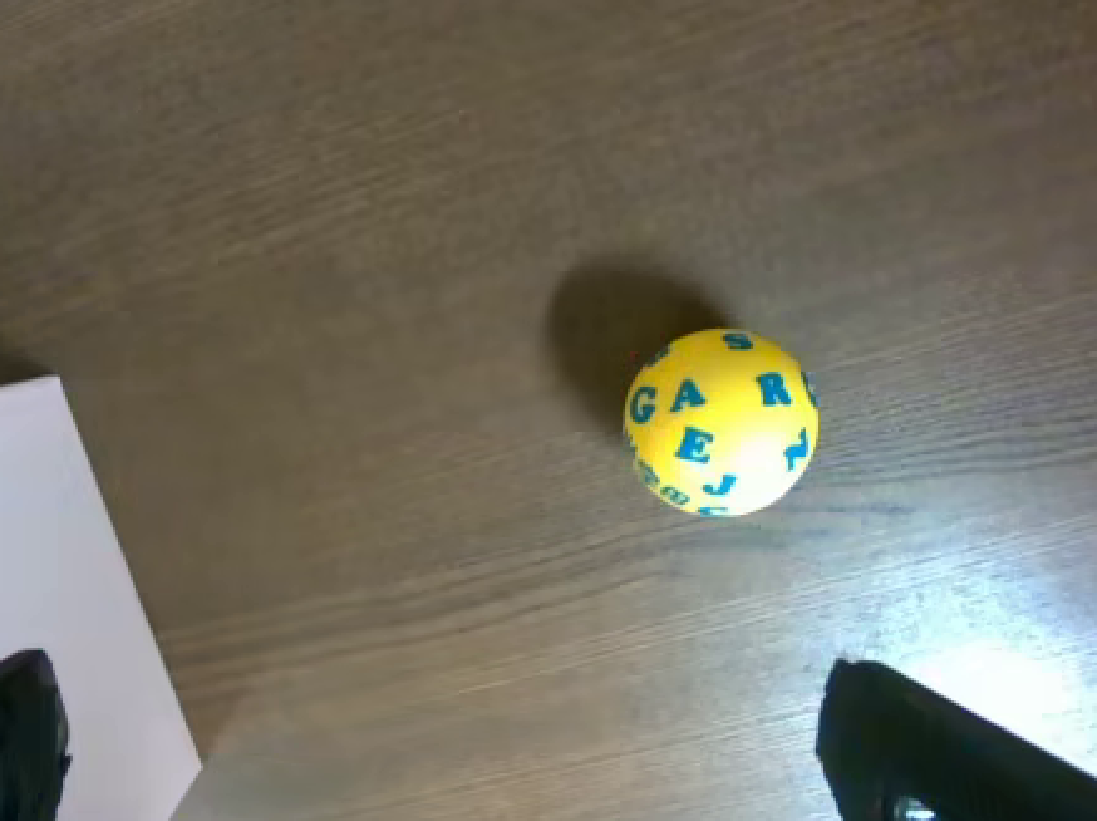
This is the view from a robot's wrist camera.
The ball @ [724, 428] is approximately 2.4in in width.
